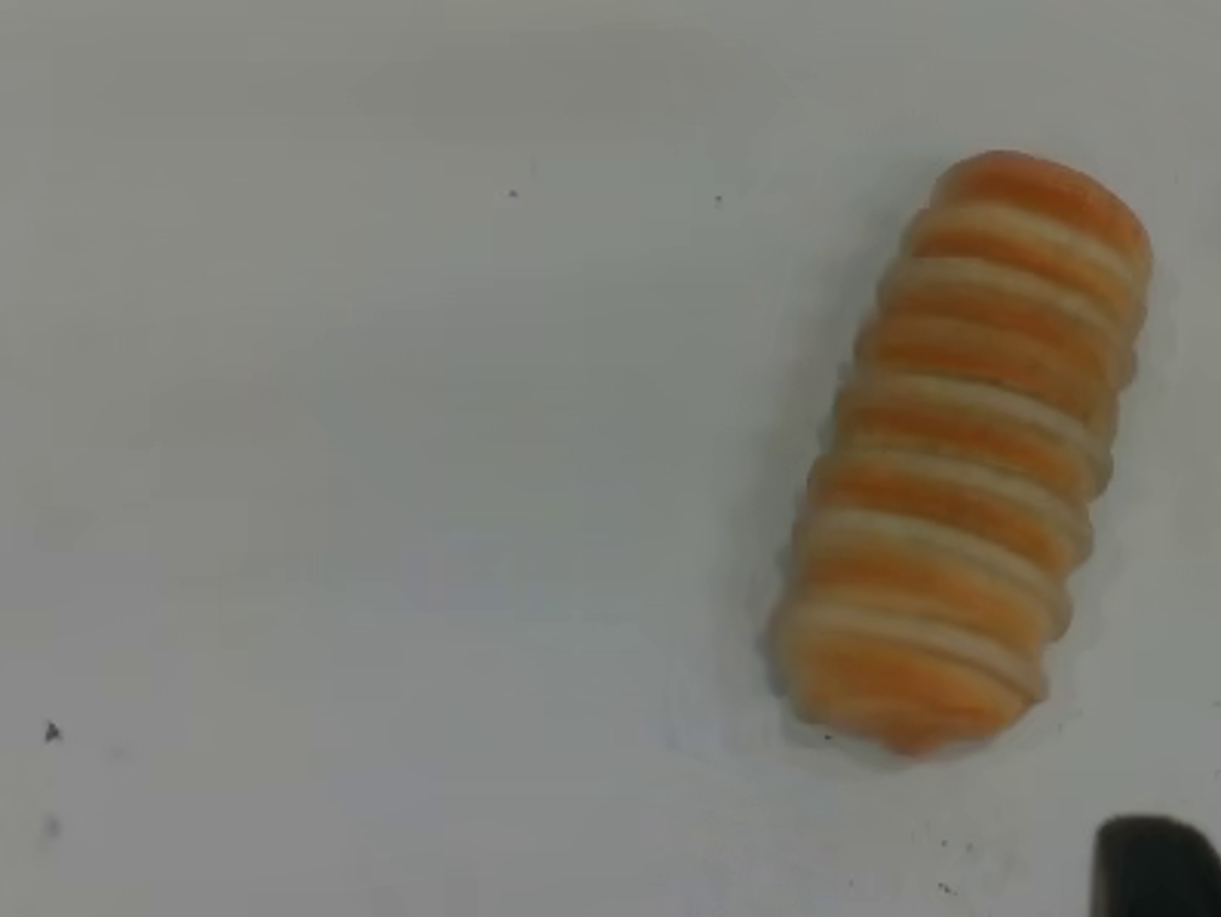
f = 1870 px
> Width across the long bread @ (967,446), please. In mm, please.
63 mm
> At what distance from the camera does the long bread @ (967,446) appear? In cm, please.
40.9 cm
